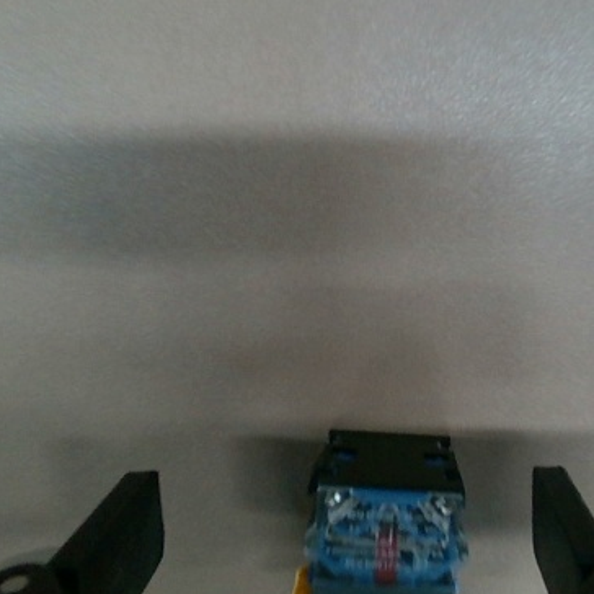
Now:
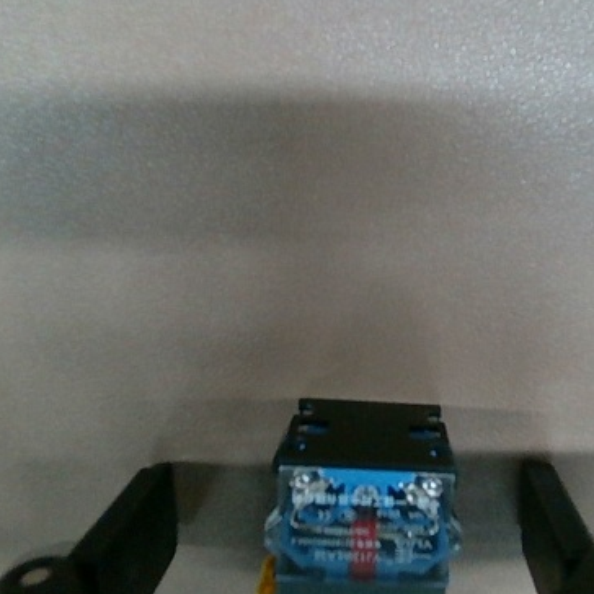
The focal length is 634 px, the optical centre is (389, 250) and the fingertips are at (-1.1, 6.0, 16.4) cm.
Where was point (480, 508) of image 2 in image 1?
[481, 481]
